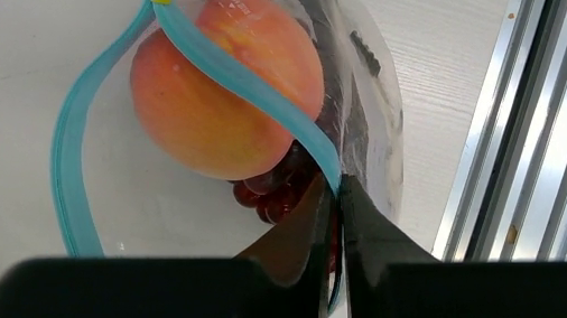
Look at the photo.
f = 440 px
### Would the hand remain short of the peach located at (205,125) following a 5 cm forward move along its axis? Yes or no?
No.

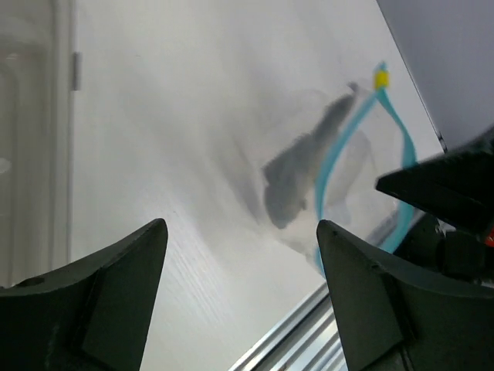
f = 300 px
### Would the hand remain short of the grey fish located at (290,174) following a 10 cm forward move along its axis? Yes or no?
Yes.

